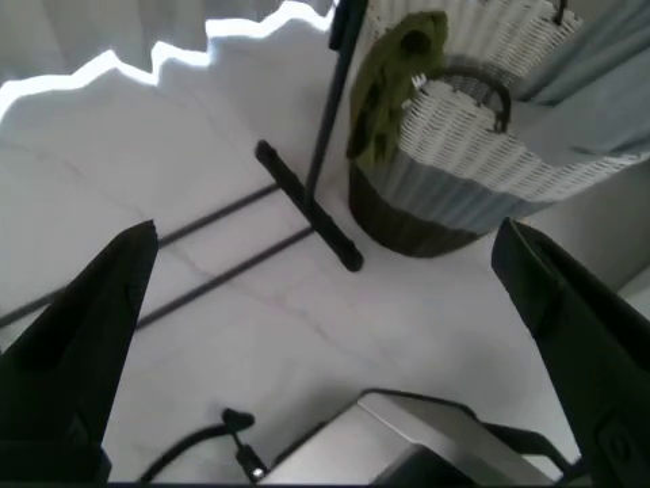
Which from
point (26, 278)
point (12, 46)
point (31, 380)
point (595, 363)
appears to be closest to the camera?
point (31, 380)

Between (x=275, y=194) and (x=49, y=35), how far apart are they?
668 millimetres

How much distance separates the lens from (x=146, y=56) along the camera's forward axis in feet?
3.78

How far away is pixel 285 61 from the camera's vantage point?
1.32 meters

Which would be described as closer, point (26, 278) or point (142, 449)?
point (142, 449)

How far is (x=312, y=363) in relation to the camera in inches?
35.11

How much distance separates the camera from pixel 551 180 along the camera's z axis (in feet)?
2.43

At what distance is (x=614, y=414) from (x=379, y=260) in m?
0.89

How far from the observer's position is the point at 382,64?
0.66 m

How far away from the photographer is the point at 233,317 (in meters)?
0.91

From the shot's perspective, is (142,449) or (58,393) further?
(142,449)

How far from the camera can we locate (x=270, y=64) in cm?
130.2

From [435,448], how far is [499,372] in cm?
42.8

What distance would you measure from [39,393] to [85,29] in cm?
121.6

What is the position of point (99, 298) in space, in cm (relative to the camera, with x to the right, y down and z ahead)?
(-8.6, 2.1, 16.2)

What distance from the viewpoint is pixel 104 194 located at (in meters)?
0.99

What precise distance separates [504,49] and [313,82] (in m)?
0.57

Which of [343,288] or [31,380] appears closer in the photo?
[31,380]

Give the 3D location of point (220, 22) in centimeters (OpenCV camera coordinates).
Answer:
(-31.2, -65.9, 128.6)

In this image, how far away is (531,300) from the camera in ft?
0.65

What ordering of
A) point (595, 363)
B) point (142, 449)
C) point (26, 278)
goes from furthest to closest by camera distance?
1. point (26, 278)
2. point (142, 449)
3. point (595, 363)

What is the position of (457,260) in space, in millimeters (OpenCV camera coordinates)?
(316, 42, 1083)

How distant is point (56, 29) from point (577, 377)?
1.26 meters
